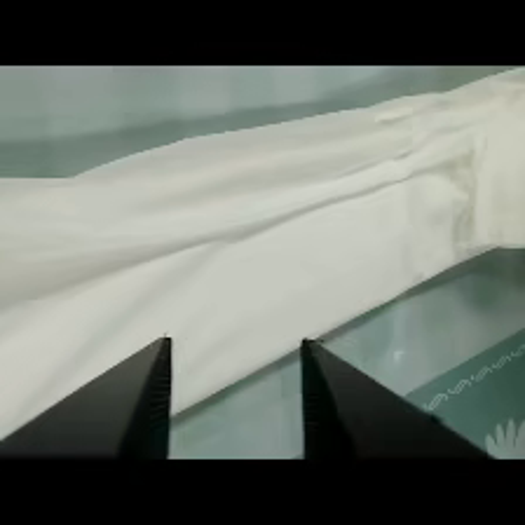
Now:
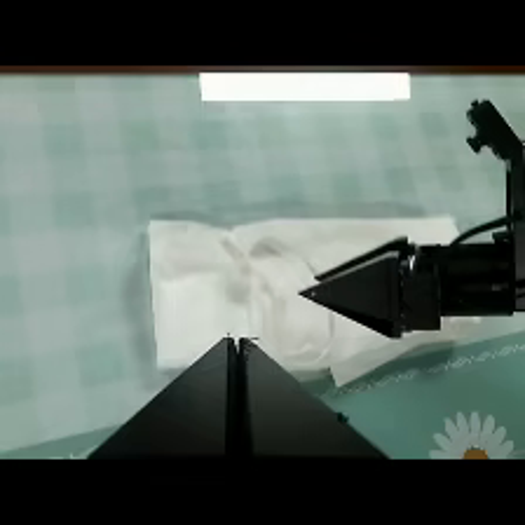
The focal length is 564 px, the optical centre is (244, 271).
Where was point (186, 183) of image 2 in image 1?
[200, 108]
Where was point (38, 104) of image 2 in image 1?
out of view
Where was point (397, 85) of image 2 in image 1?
out of view
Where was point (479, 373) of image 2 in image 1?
[520, 371]
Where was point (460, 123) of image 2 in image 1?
out of view
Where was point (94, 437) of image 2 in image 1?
out of view
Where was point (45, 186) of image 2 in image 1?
out of view
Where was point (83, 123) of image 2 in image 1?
out of view
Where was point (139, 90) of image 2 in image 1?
out of view
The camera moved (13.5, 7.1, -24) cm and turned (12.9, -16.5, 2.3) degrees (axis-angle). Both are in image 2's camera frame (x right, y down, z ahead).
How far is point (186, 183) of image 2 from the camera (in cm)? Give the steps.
In image 1: (200, 108)
Lens distortion: small
Without the rotation = (200, 108) rotated by (-12.9, 16.5, -2.3) degrees = (360, 237)
Disparity in x = 360 - 186 = 174 px
Pixels from centre = 360 - 244 = 116 px
Depth = (focal length × move right - pixels from centre × move ahead) / disparity = (564 × 13.5 - 116 × (-24)) / 174 = (7614 - (-2784)) / 174 = 10398 / 174 = 59.8 cm
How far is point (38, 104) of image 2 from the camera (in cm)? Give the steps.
In image 1: out of view, so can't triangulate
Depth ≈ 57.3 cm
